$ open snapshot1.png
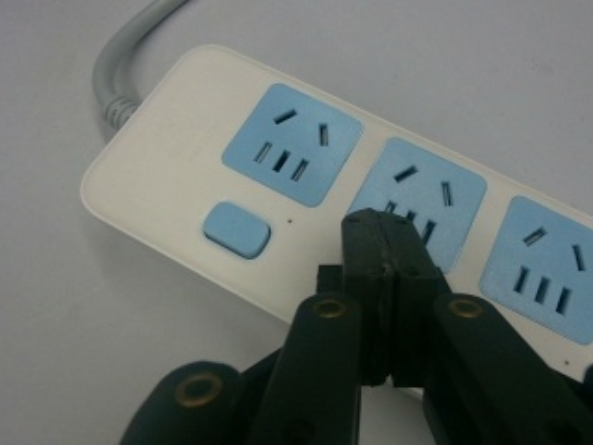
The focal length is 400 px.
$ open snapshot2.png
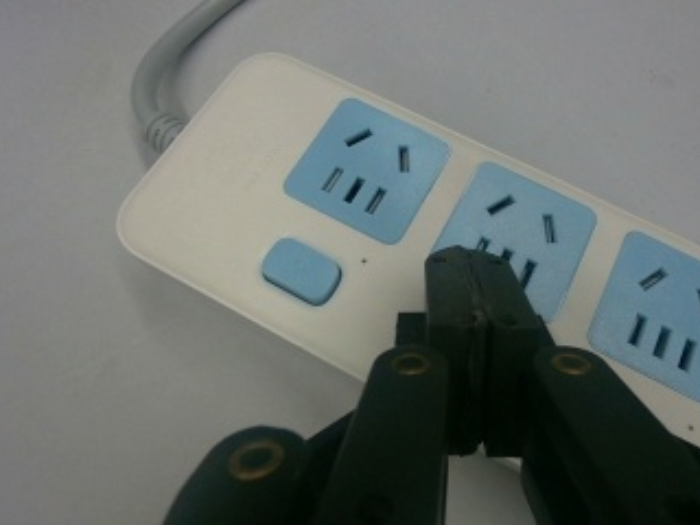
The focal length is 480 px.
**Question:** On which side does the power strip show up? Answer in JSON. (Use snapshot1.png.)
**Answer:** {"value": "left"}

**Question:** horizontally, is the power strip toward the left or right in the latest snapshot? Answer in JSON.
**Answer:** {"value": "left"}

